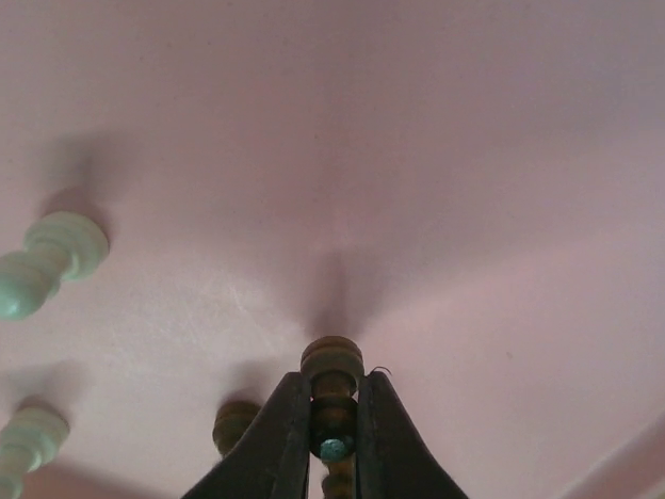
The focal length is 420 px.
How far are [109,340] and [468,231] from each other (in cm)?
9.7

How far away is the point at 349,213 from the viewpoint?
0.099 m

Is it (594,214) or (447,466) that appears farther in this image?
(447,466)

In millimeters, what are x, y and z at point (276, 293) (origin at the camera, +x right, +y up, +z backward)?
(-14, -11, -107)

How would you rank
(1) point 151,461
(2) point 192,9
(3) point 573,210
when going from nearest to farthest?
(2) point 192,9 → (3) point 573,210 → (1) point 151,461

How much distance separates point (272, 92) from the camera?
87 millimetres

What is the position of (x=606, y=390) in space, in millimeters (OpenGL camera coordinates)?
(85, -44, -128)

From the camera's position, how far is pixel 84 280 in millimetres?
102

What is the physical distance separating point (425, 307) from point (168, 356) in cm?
7.1

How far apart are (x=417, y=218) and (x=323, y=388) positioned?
0.045 metres

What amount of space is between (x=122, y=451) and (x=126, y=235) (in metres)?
0.074

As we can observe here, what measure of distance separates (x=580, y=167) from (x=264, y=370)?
3.78 inches

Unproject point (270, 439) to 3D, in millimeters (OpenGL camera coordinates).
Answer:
(-10, -29, -63)

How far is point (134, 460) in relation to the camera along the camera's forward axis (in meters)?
0.129

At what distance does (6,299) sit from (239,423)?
67mm

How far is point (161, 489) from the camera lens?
136 mm

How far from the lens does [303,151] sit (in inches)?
3.64

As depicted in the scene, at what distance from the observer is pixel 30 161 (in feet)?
0.294

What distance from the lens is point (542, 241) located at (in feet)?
0.345

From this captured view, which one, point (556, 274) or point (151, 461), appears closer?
point (556, 274)

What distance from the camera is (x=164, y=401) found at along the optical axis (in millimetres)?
120

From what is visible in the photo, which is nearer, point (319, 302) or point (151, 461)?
point (319, 302)

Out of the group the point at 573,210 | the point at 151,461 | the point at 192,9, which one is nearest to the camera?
the point at 192,9
